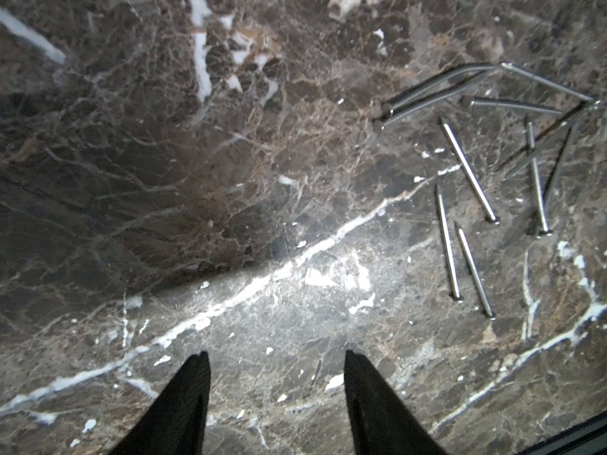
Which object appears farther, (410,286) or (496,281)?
(496,281)

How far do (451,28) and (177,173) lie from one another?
157mm

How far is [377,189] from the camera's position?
0.148 metres

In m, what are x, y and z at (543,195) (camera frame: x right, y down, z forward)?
(0.159, -0.020, 0.188)

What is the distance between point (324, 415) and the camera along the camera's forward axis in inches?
6.81

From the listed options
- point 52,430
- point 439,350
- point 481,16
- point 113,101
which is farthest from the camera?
point 439,350

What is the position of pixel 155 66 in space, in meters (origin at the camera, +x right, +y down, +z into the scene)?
(-0.063, -0.064, 0.101)

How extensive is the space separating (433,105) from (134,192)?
0.160 meters

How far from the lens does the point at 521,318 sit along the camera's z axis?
210 millimetres

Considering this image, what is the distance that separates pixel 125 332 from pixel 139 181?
0.237 feet

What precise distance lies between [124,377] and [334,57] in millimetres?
185

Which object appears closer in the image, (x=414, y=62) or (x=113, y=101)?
(x=113, y=101)

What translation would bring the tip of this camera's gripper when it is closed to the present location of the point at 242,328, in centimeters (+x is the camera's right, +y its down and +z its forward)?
(-2.5, 0.4, 4.5)

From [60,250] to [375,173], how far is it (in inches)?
6.23

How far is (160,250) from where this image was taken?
0.118m

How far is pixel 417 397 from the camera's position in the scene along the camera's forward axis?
0.195 meters

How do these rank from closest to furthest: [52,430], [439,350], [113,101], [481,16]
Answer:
[113,101] → [52,430] → [481,16] → [439,350]

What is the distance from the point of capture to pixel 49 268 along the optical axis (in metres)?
0.105

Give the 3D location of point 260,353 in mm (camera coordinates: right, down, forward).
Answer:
(-26, 68, 148)

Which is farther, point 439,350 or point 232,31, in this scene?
point 439,350

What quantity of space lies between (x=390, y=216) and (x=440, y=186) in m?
0.035

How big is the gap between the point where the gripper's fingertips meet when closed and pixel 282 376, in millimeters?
70

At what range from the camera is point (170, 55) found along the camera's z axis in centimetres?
10.2

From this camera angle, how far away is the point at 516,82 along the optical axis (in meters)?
0.161

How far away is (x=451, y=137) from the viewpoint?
153 millimetres

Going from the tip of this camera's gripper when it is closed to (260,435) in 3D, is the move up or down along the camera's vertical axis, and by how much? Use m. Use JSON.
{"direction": "down", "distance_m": 0.074}

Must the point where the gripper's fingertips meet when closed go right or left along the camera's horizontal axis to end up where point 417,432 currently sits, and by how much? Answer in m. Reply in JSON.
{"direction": "right", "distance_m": 0.036}
